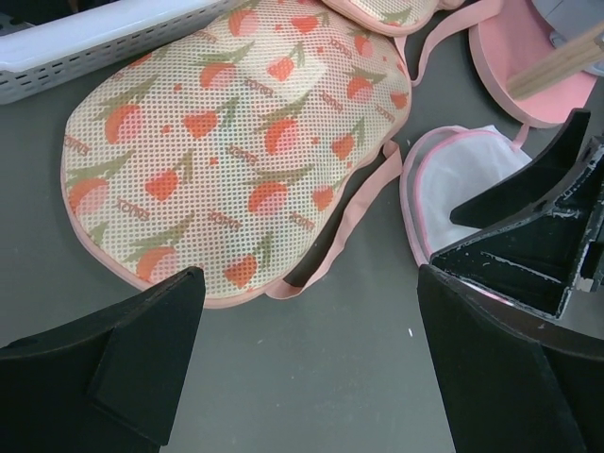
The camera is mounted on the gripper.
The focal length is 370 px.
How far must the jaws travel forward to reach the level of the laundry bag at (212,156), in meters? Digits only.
0.119
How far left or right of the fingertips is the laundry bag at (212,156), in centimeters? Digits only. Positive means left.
6.7
